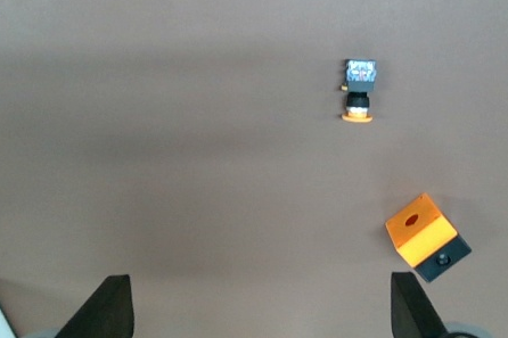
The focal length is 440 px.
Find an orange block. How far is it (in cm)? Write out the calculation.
Location: (420, 230)
Edge pixels: (395, 249), (441, 213)
Apparent span = sqrt((441 - 395)^2 + (249 - 213)^2) = 58 px
Real span ≈ 7.2 cm
Distance from the camera = focal length * real span / apparent span = 440 * 7.2 / 58 = 54.6 cm
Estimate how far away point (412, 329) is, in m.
0.123
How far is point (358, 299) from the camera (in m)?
0.649
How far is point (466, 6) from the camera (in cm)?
54.5
